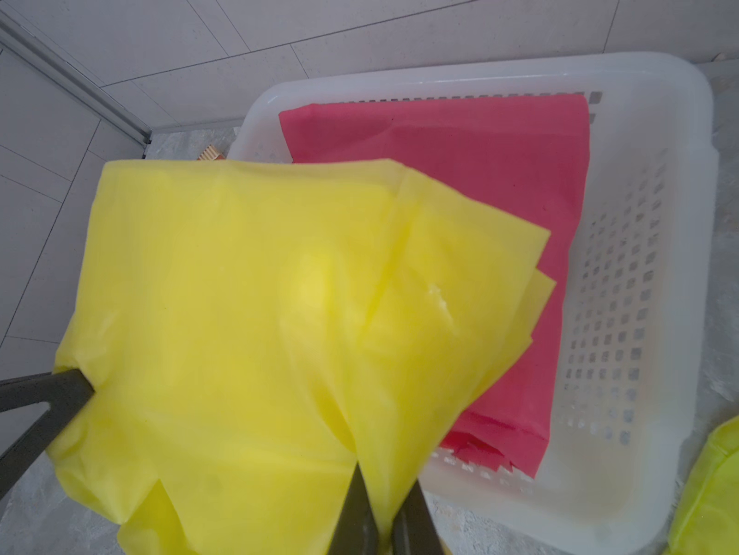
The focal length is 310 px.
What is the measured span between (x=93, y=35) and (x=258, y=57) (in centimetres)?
24.9

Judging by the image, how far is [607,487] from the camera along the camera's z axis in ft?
0.477

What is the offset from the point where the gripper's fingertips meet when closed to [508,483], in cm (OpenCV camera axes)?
(7.2, 5.1, 7.0)

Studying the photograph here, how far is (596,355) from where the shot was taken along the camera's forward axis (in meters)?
0.196

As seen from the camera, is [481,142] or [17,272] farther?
[17,272]

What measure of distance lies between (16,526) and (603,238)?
789mm

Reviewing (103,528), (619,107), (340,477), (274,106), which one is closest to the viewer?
(340,477)

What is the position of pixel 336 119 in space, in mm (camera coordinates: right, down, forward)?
(-30, -134, 291)

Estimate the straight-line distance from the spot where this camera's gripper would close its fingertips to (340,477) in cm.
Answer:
3.4

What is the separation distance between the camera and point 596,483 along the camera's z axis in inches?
6.01

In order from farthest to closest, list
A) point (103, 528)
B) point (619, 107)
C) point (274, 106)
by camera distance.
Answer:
point (103, 528), point (274, 106), point (619, 107)

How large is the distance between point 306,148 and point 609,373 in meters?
0.299

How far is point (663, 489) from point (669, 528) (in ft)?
0.388

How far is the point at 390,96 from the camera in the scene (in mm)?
272

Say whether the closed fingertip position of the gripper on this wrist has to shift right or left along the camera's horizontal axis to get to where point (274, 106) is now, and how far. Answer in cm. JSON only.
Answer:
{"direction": "left", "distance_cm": 9.9}

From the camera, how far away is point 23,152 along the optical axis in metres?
0.517

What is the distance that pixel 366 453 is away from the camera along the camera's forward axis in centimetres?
8.4

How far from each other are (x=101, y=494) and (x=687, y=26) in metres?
0.533

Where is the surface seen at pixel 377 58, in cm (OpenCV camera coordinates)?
(1.0, -23.1, 36.0)

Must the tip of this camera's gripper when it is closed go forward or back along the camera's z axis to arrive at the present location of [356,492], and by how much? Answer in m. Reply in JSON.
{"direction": "back", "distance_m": 0.018}

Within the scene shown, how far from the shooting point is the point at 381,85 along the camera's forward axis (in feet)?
0.882

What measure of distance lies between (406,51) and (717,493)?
1.410ft

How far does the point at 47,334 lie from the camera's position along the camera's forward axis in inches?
21.56

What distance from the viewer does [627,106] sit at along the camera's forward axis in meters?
0.204

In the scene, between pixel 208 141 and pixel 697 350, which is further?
pixel 208 141

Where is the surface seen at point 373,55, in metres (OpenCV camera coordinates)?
(0.006, -0.232, 0.358)
